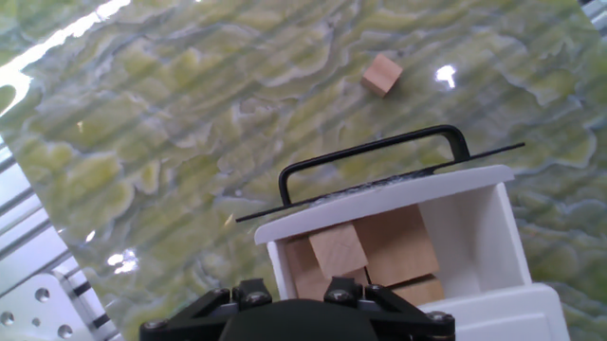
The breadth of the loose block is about 3.1 cm.
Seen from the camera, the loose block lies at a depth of 43.7 cm.
